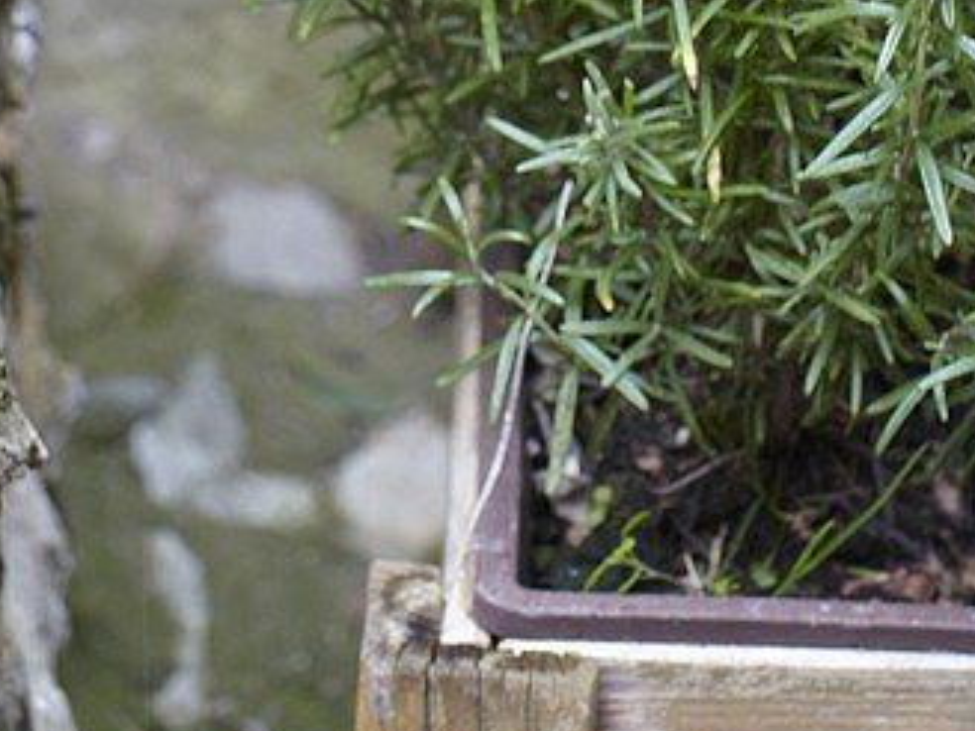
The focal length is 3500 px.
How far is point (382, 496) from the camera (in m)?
2.953
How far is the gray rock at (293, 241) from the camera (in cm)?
314.8
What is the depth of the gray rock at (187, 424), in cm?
297.7
